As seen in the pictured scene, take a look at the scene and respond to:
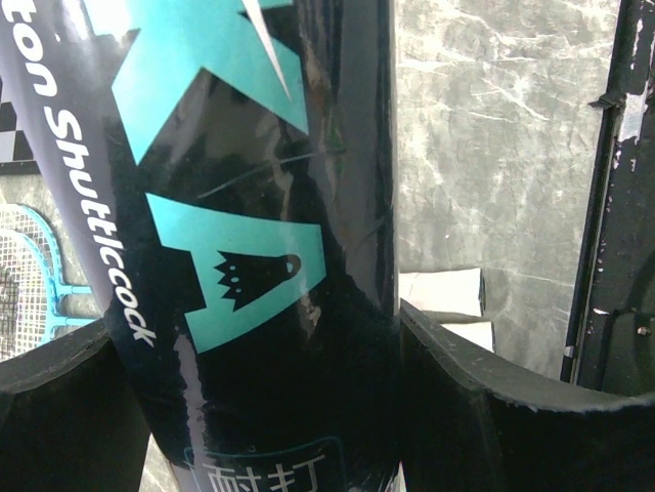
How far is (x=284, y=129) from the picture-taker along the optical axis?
0.209ft

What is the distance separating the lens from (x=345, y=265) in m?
0.08

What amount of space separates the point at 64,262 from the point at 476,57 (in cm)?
43.8

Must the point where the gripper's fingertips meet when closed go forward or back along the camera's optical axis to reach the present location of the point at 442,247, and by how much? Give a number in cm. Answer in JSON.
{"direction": "forward", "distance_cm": 16.8}

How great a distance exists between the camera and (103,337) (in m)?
0.10

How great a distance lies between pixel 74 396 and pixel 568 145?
309 millimetres

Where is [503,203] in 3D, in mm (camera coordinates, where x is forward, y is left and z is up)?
(305, -117, 28)

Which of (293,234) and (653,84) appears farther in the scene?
(653,84)

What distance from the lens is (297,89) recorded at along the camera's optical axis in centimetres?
6.2

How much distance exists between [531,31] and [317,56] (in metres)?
0.31

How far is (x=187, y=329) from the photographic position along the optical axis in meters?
0.07

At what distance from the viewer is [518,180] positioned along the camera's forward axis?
30.3cm

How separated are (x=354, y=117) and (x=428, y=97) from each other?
0.930ft

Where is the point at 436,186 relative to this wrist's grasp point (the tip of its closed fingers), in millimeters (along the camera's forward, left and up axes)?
(174, -94, 61)

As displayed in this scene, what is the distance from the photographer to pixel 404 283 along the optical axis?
0.998 ft

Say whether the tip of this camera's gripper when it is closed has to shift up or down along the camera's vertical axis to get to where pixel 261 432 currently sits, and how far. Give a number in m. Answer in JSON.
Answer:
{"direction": "down", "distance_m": 0.018}

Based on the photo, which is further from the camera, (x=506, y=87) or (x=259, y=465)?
(x=506, y=87)

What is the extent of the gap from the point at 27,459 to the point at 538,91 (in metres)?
0.33

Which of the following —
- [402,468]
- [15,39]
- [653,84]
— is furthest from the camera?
[653,84]

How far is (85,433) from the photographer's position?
0.277ft

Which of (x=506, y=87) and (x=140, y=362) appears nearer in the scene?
(x=140, y=362)

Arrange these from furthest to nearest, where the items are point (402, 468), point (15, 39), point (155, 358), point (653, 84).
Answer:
point (653, 84) → point (402, 468) → point (155, 358) → point (15, 39)

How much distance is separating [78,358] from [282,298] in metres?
0.05

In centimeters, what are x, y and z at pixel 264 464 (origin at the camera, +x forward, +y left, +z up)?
(8.8, 1.3, -4.4)

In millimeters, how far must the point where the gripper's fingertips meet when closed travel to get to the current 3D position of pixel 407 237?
194

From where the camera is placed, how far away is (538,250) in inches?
11.61

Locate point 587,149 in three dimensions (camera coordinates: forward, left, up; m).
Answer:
(0.290, -0.164, 0.061)
